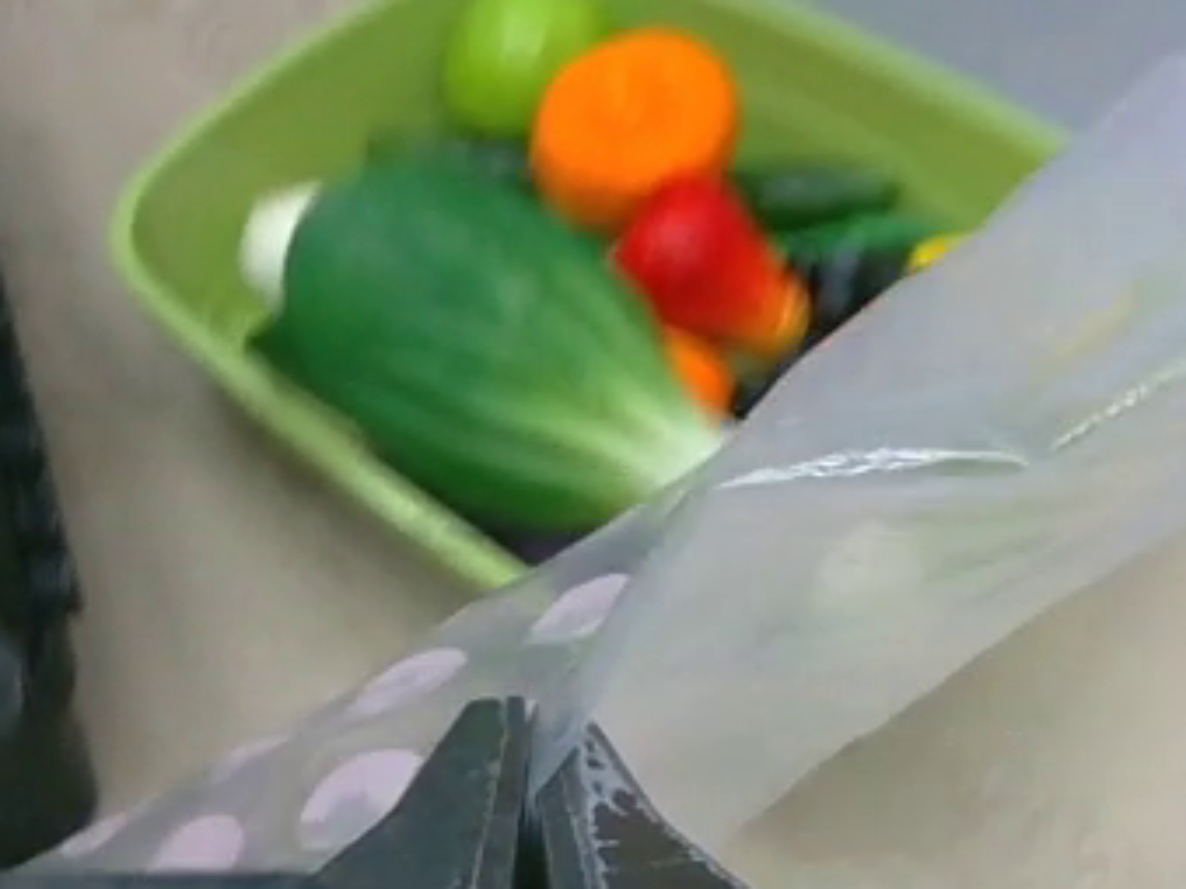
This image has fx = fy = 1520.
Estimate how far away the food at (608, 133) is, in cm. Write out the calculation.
Physical span ≈ 8.6 cm
Endpoints: (534, 174), (725, 72)
Apparent span = √((725 - 534)² + (174 - 72)²) = 217 px
Depth = focal length × physical span / apparent span = 1520 × 8.6 / 217 = 60.2 cm
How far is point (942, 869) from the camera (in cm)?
47.9
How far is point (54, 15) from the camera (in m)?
0.798
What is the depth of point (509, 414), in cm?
47.4
